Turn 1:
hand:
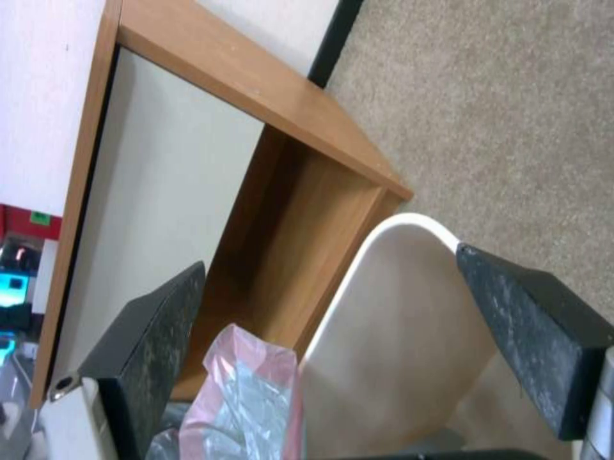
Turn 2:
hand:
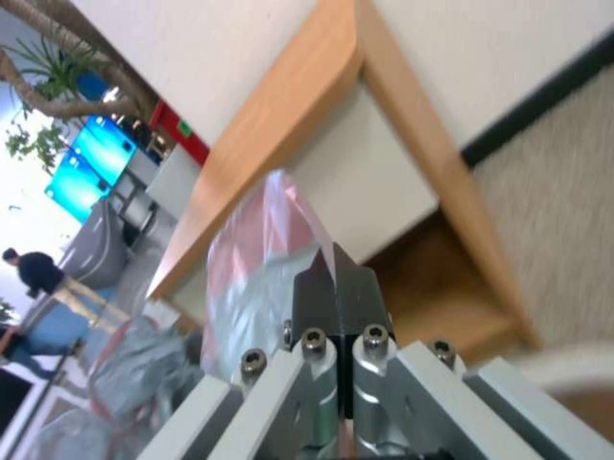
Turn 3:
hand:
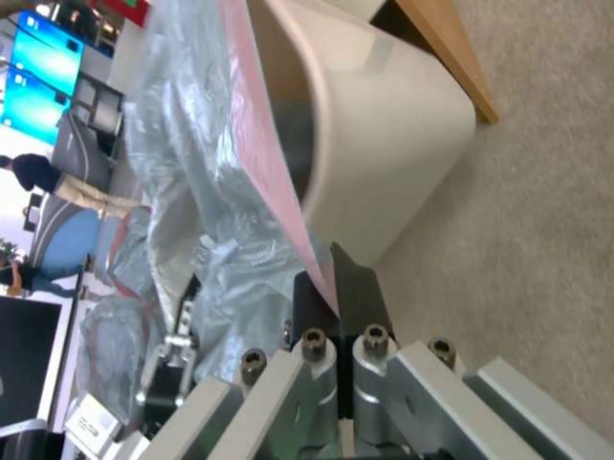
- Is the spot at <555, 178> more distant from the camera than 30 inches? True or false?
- false
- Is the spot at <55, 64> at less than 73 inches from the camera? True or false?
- false
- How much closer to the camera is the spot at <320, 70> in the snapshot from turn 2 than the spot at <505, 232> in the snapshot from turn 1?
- 3.0 inches
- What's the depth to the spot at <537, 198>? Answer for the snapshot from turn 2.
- 23.0 inches
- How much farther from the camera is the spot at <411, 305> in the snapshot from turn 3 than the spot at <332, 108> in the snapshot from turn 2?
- 10.7 inches
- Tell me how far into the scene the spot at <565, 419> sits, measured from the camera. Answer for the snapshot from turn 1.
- 2.9 inches
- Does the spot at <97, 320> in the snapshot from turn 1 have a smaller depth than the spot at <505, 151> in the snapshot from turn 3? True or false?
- true
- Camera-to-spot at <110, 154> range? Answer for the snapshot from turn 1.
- 12.3 inches
